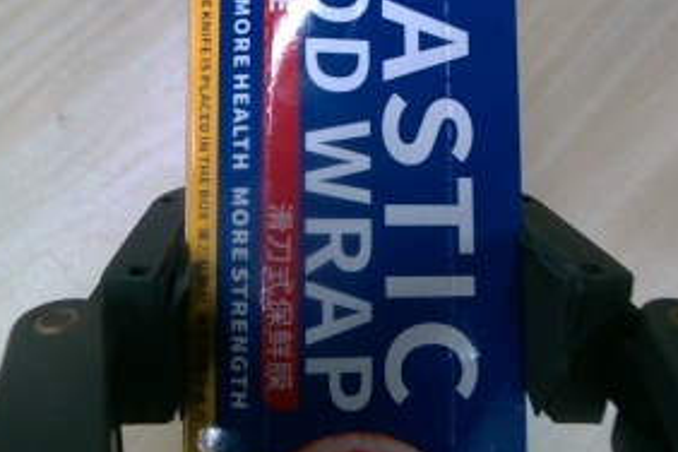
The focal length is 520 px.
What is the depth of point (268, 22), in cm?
8.6
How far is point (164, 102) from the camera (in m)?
0.129
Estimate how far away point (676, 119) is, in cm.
14.5
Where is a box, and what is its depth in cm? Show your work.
Pixel: (354, 193)
Edges: (188, 189), (520, 189)
Size in pixels = 520 - 188 = 332 px
True size ≈ 5.4 cm
Distance = focal length × true size / size in pixels = 520 × 5.4 / 332 = 8.5 cm
